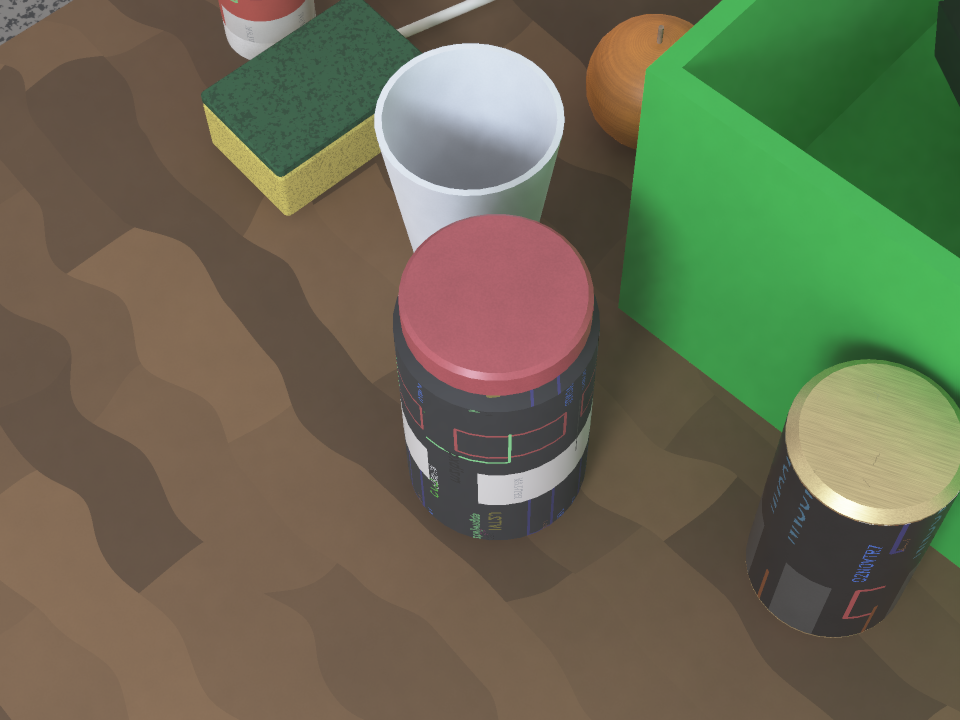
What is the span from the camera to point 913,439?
59.9 centimetres

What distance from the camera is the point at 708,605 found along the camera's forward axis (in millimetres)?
699

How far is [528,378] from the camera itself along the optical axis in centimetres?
59.5

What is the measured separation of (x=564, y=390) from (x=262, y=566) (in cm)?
17.4

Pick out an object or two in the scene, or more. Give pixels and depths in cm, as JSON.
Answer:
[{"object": "sponge", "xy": [308, 103], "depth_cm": 78.1}, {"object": "jar", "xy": [496, 374], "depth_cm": 59.2}]

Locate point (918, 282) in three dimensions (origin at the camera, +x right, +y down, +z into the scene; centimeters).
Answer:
(15.3, -2.7, 59.0)

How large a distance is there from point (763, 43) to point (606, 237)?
145mm

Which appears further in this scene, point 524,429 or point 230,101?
point 230,101

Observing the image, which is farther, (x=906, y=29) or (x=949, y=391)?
(x=906, y=29)

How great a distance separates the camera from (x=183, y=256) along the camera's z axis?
0.786 meters

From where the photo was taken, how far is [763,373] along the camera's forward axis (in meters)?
0.714

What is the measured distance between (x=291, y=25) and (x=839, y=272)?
1.080ft

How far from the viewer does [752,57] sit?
0.673 meters

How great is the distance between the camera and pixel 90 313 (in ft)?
2.530

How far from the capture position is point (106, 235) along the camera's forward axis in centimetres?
79.2

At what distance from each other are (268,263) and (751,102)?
0.234m

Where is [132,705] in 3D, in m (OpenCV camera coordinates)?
(-0.140, 0.139, 0.681)

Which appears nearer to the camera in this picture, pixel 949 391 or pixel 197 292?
pixel 949 391
